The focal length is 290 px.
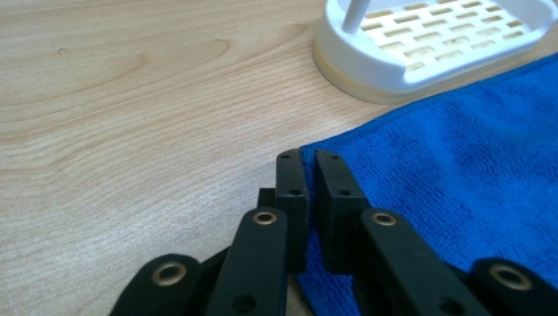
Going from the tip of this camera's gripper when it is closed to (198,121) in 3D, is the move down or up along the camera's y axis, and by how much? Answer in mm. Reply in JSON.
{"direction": "up", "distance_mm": 23}

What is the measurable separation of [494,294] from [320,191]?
46 millimetres

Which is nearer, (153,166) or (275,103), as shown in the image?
(153,166)

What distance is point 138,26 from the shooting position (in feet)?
0.491

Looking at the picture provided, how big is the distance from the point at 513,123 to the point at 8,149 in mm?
231

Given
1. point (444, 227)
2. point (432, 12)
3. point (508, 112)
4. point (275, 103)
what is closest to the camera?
point (444, 227)

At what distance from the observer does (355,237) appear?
0.073 metres

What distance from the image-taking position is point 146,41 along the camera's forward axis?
145mm

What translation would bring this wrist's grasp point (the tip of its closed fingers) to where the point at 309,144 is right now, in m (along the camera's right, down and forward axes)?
(0.004, -0.014, 0.012)

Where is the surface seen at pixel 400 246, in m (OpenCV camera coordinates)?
(0.025, 0.019, 0.060)

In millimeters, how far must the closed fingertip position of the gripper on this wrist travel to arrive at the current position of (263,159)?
19

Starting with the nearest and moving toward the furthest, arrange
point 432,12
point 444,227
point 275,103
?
1. point 444,227
2. point 275,103
3. point 432,12

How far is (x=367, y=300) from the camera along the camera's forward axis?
68 millimetres

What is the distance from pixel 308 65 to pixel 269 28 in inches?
1.39

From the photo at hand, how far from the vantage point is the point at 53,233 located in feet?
0.304

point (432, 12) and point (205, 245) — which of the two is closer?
point (205, 245)

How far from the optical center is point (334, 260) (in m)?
0.077

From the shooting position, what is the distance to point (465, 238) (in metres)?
0.097

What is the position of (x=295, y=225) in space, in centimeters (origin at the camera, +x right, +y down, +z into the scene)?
(0.4, 1.8, 7.5)

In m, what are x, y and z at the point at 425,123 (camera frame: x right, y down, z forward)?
(0.069, -0.017, 0.134)

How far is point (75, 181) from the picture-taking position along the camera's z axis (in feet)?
0.336

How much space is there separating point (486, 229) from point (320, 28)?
0.381ft

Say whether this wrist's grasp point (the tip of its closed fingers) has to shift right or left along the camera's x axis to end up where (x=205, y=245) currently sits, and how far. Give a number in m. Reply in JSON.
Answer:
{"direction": "left", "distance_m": 0.035}

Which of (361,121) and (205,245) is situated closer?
(205,245)

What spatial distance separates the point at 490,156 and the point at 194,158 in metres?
0.130

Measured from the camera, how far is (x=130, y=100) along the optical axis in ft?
0.408

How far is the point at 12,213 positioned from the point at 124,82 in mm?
66
